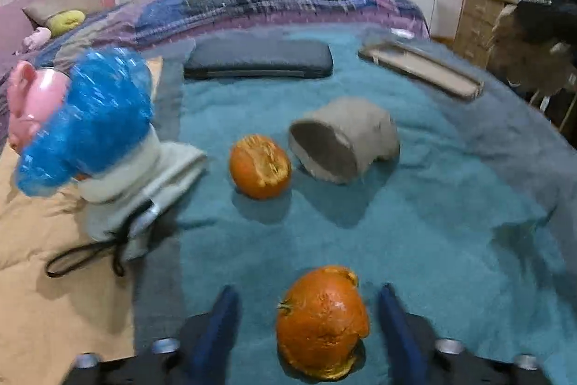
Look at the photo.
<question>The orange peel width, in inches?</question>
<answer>1.3 in</answer>
